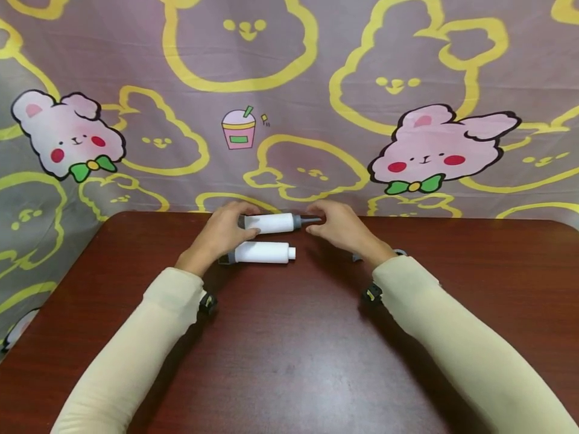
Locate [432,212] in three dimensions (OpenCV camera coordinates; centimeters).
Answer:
(29.6, -1.0, 59.6)

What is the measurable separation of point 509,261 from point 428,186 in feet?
0.69

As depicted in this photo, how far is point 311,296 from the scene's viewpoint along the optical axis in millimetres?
501

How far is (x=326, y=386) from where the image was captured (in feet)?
1.31

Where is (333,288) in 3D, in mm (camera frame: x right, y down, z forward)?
(79, 144, 513)

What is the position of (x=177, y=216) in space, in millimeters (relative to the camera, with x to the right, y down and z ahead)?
(-258, -1, 644)

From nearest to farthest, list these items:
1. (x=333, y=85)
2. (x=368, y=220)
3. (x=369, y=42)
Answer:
(x=369, y=42)
(x=333, y=85)
(x=368, y=220)

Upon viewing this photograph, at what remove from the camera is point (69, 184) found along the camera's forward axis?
21.31 inches

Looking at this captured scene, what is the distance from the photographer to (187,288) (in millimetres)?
378

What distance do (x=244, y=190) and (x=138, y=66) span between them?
282 mm

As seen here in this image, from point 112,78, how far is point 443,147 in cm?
51.8

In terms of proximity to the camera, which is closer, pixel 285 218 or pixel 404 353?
pixel 404 353

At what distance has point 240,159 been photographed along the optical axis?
515mm

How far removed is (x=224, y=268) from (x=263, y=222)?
123 mm

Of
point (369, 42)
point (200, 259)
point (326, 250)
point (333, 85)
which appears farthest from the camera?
point (326, 250)

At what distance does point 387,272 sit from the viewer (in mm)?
370

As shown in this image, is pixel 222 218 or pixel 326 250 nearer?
pixel 222 218

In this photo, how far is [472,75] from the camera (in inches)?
14.01

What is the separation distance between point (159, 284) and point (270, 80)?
344mm

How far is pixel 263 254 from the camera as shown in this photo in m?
0.52

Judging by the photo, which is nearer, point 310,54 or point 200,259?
point 310,54

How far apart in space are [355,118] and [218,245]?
0.29m

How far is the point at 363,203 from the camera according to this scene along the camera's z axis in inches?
23.10
